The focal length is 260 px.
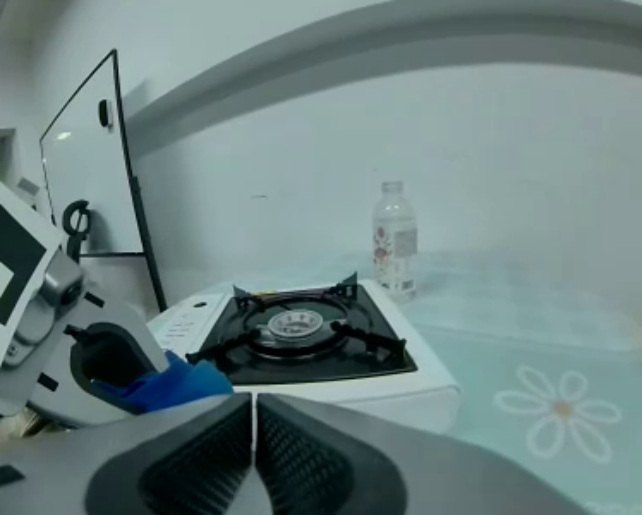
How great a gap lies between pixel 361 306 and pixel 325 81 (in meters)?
0.802

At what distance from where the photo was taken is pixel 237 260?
3.655 ft

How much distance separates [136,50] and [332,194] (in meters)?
1.119

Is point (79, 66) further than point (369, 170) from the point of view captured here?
Yes

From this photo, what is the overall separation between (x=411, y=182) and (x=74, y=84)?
1997 millimetres

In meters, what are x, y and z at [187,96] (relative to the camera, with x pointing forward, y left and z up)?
(0.907, 0.537, 0.703)

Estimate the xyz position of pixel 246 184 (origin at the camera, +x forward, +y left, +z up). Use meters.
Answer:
(1.004, 0.297, 0.302)

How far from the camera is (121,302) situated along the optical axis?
15.4 cm

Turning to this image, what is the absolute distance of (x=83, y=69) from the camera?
0.925 m

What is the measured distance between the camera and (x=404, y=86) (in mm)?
737

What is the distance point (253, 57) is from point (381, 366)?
0.974 m

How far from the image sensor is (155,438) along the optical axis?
0.054m

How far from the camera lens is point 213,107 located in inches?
36.95

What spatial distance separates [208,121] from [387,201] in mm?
899

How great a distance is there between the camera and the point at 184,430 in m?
0.064

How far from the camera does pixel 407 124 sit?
0.771m

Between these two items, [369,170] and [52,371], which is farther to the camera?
[369,170]

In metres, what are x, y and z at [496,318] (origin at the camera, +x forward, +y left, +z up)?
(0.433, -0.316, -0.104)

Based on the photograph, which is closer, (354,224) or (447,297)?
(447,297)

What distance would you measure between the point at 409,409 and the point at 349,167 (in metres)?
0.790

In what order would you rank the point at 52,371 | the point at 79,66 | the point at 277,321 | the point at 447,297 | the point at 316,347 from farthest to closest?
the point at 79,66
the point at 447,297
the point at 277,321
the point at 316,347
the point at 52,371

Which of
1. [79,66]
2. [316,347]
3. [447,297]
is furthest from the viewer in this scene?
[79,66]

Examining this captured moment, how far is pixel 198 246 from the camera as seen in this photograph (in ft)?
3.836
